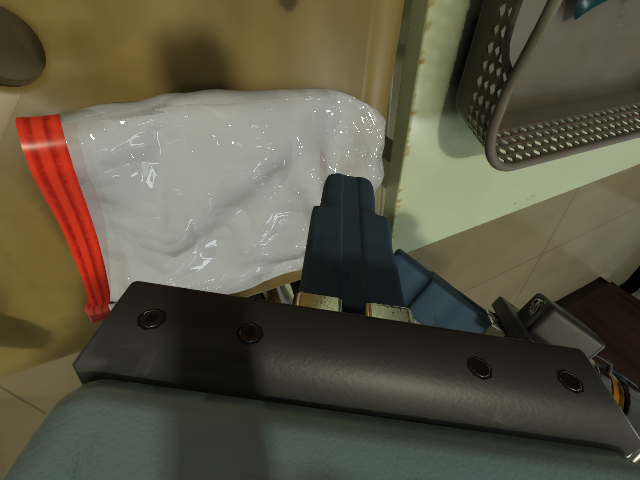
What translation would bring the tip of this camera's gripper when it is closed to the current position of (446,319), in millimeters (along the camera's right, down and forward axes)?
(72, 69, 68)

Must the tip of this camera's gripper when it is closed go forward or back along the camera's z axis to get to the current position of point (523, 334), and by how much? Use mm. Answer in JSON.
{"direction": "forward", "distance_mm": 43}

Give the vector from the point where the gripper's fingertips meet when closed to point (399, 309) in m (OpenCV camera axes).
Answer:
(0.009, 0.034, -0.069)

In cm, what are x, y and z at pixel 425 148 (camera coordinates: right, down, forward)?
(11.1, -9.6, 35.2)

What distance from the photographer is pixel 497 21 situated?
0.26 metres

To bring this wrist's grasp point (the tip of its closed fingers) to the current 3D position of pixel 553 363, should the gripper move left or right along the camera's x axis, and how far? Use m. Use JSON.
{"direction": "right", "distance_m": 0.035}

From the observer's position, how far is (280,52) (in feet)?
0.52

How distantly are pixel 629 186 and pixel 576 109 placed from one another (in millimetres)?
1718

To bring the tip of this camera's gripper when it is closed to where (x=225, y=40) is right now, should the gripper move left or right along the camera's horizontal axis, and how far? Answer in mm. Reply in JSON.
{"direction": "left", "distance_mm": 52}

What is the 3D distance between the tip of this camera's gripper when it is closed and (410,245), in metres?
0.32

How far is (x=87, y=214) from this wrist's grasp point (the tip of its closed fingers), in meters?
0.12

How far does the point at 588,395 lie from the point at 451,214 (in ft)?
1.35

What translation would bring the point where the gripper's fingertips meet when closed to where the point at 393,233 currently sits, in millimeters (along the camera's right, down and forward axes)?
(81, 9, 267)

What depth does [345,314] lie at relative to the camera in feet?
0.23

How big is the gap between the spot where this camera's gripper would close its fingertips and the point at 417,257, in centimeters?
107.6

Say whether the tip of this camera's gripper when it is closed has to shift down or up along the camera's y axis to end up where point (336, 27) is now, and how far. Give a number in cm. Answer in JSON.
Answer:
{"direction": "up", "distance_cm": 8.6}

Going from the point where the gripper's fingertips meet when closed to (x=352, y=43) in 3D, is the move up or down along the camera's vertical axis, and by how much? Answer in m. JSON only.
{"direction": "up", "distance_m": 0.083}

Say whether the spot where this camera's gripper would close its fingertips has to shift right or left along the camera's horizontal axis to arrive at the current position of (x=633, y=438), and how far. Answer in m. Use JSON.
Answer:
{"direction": "right", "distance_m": 0.042}

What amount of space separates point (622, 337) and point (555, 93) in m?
2.43

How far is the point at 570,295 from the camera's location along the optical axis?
233.3cm
